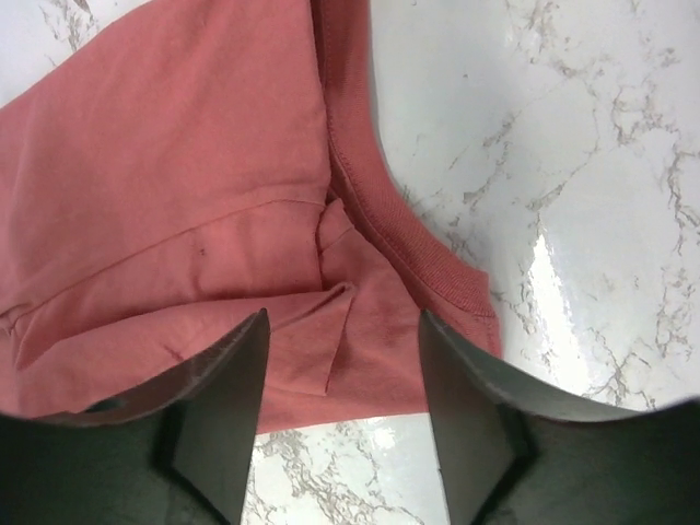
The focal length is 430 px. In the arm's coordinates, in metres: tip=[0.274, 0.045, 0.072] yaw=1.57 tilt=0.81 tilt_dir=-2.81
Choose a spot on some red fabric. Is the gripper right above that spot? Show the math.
Red fabric: at (178, 197)
Spot straight below the gripper: (375, 299)
Error right in the image ~ -0.109 m
Error up in the image ~ 0.047 m
Image right, in the arm's axes = (cos(yaw), sin(yaw)) = (cos(1.57), sin(1.57)) = (0.001, 1.000)
Image up, in the arm's axes = (-sin(yaw), cos(yaw)) = (-1.000, 0.001)
Move = error right * image right + error up * image up = -0.109 * (0.001, 1.000) + 0.047 * (-1.000, 0.001) = (-0.047, -0.109) m
New position = tip + move = (0.274, 0.045) + (-0.047, -0.109) = (0.227, -0.064) m
Length of the move = sqrt((-0.047)**2 + (-0.109)**2) = 0.119 m
Lined up (within 0.02 m)? 0.119 >= 0.02, so no
